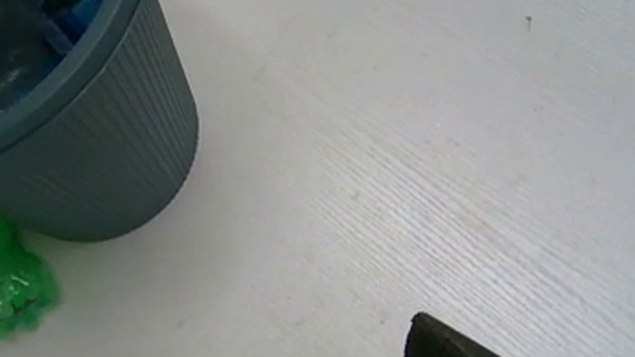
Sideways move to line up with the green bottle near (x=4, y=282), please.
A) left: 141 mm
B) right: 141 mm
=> A
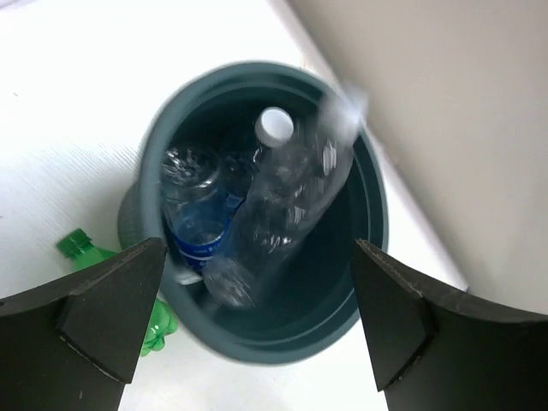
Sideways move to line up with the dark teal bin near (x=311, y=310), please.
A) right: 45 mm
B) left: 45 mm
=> A
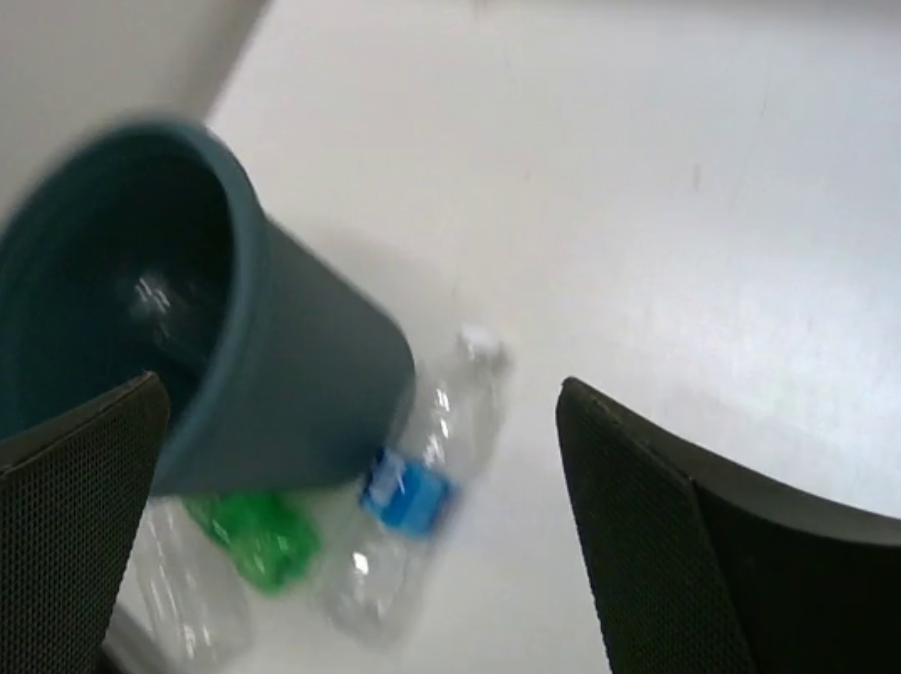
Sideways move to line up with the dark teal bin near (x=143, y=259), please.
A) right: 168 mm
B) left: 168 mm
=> B
